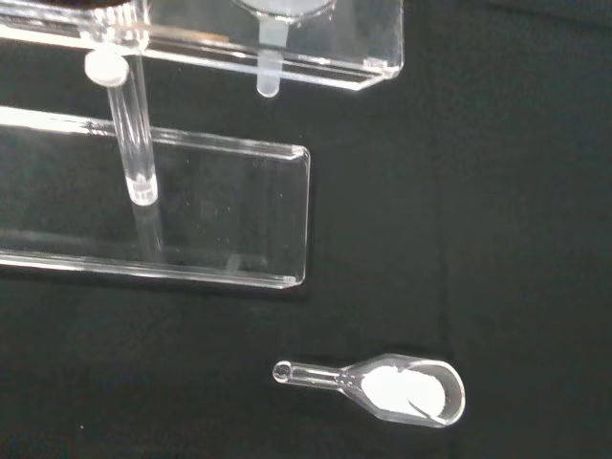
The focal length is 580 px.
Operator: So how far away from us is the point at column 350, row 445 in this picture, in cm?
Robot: 32
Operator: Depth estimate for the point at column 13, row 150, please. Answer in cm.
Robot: 35
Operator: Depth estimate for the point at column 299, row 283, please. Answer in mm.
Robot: 348
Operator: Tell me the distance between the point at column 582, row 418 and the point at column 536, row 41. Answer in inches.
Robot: 11
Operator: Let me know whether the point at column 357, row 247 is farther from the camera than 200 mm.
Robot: yes
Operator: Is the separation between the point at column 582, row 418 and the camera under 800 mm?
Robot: yes
